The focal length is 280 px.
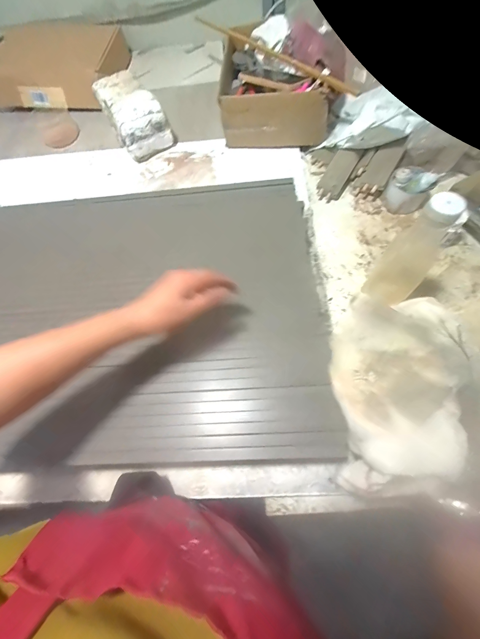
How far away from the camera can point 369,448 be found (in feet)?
0.975

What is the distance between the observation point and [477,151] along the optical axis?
1.929 feet

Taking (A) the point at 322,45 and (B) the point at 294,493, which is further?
(A) the point at 322,45

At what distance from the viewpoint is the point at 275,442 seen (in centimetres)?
37.8

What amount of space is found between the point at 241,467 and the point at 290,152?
2.398ft

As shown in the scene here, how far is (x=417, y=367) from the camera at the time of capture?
0.294 meters

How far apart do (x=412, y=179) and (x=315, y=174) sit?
0.715ft

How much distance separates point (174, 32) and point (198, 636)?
145.7cm

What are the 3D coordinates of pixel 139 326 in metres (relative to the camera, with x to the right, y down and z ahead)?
(-0.115, 0.008, 0.314)

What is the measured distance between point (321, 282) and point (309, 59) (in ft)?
1.749

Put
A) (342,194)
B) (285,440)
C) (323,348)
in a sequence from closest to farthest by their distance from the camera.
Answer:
(285,440)
(323,348)
(342,194)

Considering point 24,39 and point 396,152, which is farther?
point 24,39

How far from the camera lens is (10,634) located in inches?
5.61

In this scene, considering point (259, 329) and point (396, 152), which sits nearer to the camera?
point (259, 329)

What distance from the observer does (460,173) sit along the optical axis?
671 millimetres

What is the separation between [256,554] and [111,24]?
1436 mm

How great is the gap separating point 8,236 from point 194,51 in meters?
0.912

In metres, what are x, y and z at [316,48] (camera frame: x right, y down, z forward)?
(0.172, -0.612, 0.622)

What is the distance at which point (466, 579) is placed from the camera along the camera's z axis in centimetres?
25.7

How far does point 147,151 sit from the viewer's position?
72.8 cm

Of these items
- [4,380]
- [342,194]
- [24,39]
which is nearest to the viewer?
[4,380]

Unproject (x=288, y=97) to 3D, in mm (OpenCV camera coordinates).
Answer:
(109, -496, 615)

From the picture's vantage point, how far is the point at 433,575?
0.915ft
